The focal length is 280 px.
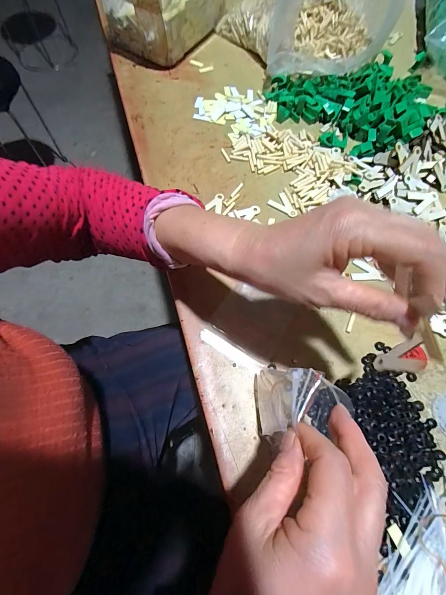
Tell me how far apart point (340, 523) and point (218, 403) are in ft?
0.571

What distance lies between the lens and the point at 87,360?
0.408m

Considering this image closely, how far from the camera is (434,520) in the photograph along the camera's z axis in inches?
10.29

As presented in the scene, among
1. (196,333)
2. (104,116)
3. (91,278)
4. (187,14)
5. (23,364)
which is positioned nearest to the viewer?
(23,364)

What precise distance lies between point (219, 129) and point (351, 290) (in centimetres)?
40.2

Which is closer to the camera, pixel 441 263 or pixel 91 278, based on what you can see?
pixel 441 263

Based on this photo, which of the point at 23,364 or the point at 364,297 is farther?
the point at 23,364

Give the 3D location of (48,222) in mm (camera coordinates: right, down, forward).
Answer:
(-158, -68, 251)

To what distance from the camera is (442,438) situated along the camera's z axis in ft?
0.974

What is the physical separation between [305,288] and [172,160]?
0.354 meters

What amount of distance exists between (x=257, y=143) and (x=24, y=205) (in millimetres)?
345

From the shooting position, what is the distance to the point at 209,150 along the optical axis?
1.463ft

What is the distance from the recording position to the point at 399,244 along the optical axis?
0.156 m

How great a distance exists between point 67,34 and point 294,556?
7.960ft

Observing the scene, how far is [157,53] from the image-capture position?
49.4 cm

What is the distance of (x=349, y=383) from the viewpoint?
1.018ft

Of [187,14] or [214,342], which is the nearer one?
[214,342]

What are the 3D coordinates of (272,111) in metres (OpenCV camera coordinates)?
(0.082, -0.312, 0.478)

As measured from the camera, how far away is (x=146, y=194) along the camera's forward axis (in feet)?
0.868

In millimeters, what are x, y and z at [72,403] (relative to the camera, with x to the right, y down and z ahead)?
(-143, 101, 265)

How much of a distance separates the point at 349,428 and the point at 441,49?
0.614 meters

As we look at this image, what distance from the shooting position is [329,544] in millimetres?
132

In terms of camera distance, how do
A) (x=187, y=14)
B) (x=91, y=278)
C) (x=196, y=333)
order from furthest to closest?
1. (x=91, y=278)
2. (x=187, y=14)
3. (x=196, y=333)
